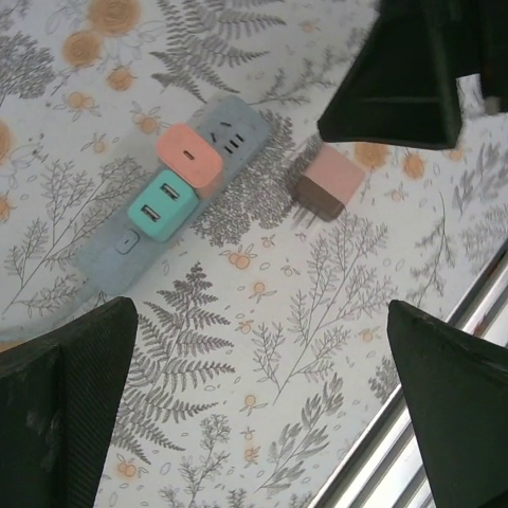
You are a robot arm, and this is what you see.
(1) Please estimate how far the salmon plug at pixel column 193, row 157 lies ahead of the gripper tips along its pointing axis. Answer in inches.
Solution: The salmon plug at pixel column 193, row 157: 5.4 inches.
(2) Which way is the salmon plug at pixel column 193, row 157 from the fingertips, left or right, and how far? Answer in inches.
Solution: 1.7 inches to the left to line up with the salmon plug at pixel column 193, row 157.
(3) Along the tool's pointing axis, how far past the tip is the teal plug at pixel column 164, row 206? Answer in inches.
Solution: Roughly 4.2 inches.
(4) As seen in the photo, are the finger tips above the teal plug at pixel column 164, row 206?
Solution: No.
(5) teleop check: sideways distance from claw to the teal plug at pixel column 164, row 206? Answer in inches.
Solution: Should be 2.4 inches to the left.
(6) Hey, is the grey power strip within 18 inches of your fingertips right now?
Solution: Yes
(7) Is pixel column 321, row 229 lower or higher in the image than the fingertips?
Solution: Pixel column 321, row 229 is higher in the image.
